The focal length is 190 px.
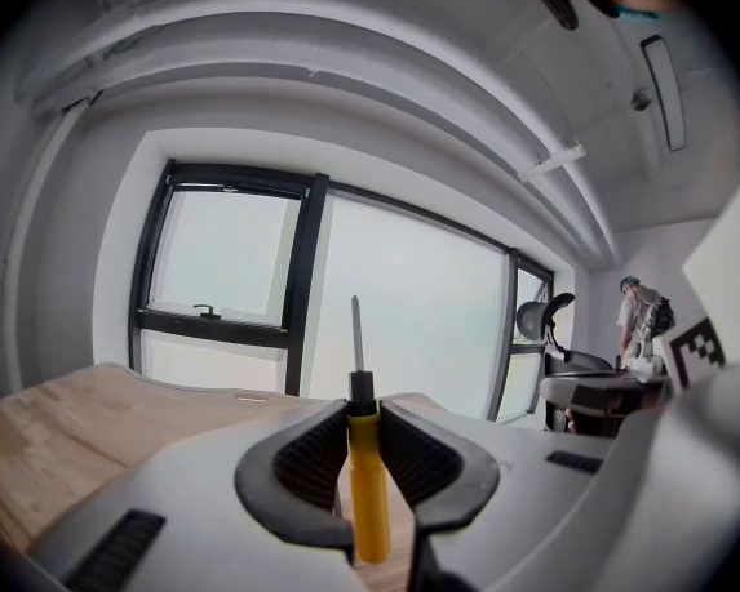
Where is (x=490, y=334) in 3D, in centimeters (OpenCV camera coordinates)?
(101.4, 31.8, 148.7)

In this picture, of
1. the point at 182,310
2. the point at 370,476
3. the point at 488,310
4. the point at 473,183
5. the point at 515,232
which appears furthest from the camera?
the point at 488,310

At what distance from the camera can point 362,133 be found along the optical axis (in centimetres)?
79.1

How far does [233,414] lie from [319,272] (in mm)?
776

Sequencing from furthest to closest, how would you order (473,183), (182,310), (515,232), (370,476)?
(515,232) → (473,183) → (182,310) → (370,476)

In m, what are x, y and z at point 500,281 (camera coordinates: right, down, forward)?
(1.148, -0.134, 1.550)

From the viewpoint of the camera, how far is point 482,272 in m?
1.467

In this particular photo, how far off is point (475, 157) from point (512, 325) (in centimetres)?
133.5

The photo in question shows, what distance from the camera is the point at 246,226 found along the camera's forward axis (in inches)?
35.47

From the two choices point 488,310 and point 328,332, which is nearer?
point 328,332

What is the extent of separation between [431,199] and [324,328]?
0.994 metres

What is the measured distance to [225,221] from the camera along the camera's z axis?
2.822 ft

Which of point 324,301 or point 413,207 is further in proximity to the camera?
point 413,207

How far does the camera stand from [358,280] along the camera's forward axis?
3.668ft

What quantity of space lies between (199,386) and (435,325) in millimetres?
1483

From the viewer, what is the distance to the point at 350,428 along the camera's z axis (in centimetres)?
9.4

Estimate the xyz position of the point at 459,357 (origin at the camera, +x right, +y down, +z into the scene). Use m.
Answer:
(0.675, 0.462, 1.362)

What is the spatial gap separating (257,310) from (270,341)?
0.181 m

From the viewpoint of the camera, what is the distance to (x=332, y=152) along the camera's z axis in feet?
2.632

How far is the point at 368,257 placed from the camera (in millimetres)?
1144

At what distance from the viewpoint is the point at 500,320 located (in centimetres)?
153.8

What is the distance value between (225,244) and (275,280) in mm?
339
